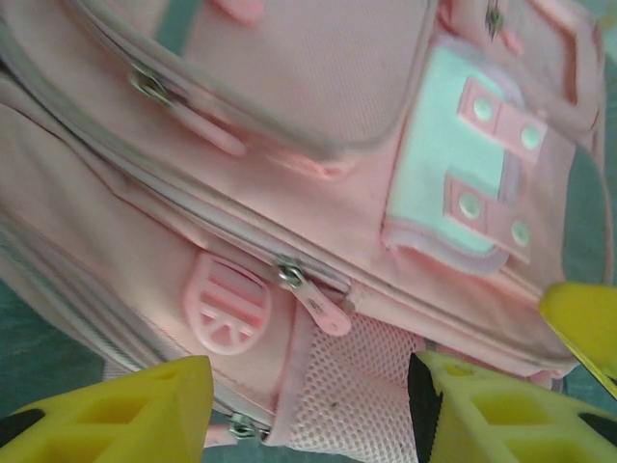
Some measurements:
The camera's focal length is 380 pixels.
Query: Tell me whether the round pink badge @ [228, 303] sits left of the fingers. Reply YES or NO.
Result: YES
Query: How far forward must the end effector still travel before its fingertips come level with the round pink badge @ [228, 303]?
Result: 1.7in
